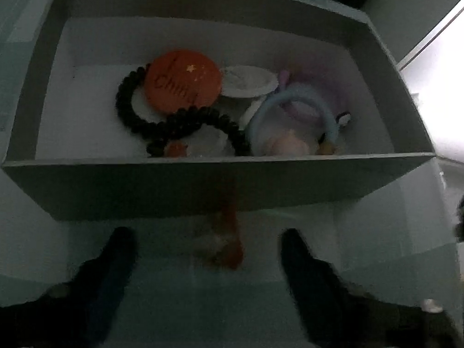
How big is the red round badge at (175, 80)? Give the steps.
Physical span ~ 4.2 cm
Endpoints: (144, 87), (220, 72)
Apparent span = sqrt((220 - 144)**2 + (87 - 72)**2) = 77 px
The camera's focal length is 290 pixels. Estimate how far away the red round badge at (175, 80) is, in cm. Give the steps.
Depth = focal length * physical span / apparent span = 290 * 4.2 / 77 = 15.8 cm
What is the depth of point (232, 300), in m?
0.12
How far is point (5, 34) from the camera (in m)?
0.15
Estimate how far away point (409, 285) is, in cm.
14.5
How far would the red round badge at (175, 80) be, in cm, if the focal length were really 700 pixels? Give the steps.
Depth = focal length * physical span / apparent span = 700 * 4.2 / 77 = 38.2 cm
